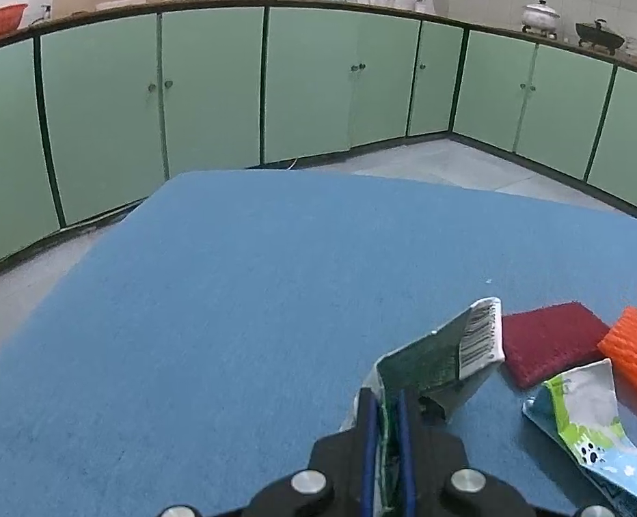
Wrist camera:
Operator: How far does the spot at pixel [499, 146] lie from the point of view of this shot? A rough figure will do.
Robot: 2.3 m.
Operator: the depth at the spot at pixel [484, 131]? A rough figure will do.
Robot: 2.3 m.
Operator: distance camera the spot at pixel [178, 123]
A rough figure will do.
Robot: 1.5 m.
Operator: Is the spot at pixel [612, 405] further away from the camera than the spot at pixel [158, 147]? Return a boolean.
Robot: False
Operator: What's the distance to the spot at pixel [625, 9] from the camera position? A rough figure will do.
Robot: 1.7 m.
Operator: How far do you reckon the spot at pixel [158, 147] is from the spot at pixel [625, 9]? A rough figure will do.
Robot: 2.7 m.
